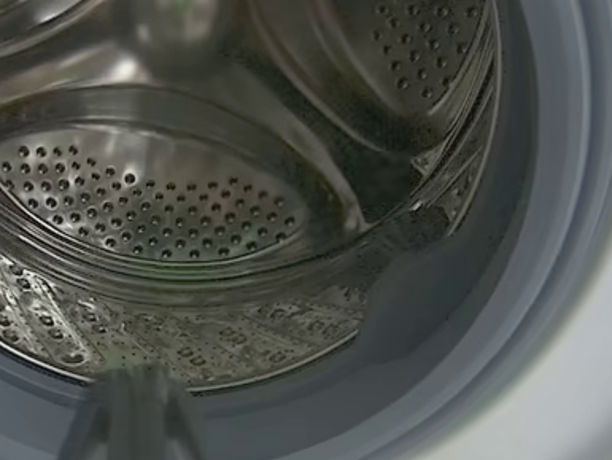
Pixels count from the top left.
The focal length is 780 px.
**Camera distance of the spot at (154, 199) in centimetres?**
73.1

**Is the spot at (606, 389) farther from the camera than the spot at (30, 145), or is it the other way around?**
spot at (30, 145)

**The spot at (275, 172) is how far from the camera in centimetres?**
72.5

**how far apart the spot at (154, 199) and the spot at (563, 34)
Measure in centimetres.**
49.0

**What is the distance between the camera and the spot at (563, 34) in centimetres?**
29.6

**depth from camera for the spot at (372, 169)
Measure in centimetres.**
72.4

